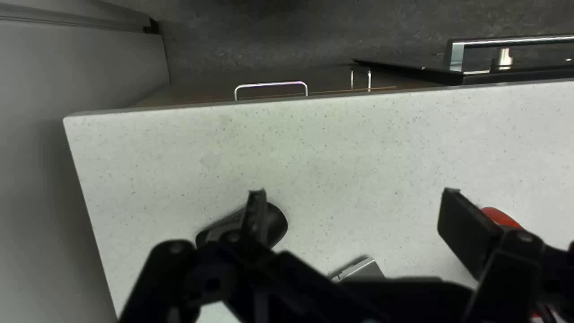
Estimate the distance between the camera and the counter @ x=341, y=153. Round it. It's 40 cm away.
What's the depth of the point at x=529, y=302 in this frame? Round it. The camera is 8 cm from the point at x=529, y=302.
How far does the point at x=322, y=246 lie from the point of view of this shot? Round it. About 44 cm.
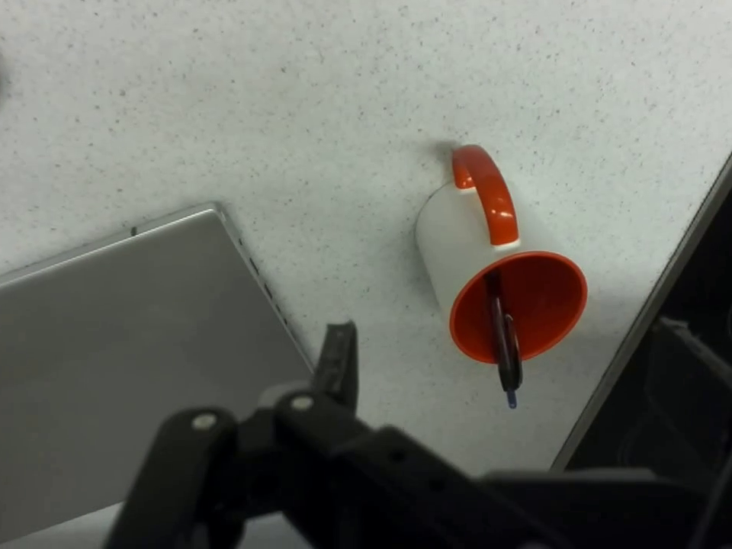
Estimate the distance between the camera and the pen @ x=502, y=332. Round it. It's 34 cm away.
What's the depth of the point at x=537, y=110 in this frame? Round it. The camera is 35 cm from the point at x=537, y=110.
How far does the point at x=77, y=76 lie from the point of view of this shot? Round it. About 31 cm.
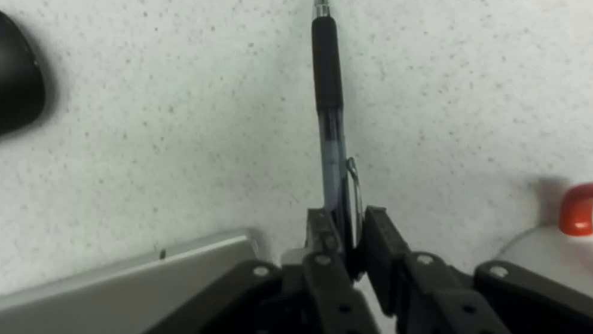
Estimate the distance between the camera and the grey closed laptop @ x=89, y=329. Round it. It's 26 cm away.
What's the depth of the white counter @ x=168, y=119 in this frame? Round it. The camera is 23 cm from the white counter @ x=168, y=119.
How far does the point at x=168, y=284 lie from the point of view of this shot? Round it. About 25 cm.
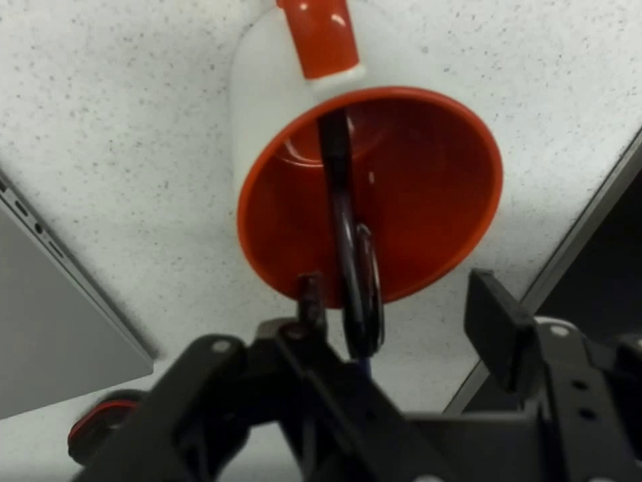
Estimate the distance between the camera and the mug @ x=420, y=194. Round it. It's 19 cm away.
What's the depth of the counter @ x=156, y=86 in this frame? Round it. The camera is 21 cm from the counter @ x=156, y=86.
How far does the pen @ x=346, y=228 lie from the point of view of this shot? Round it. About 16 cm.
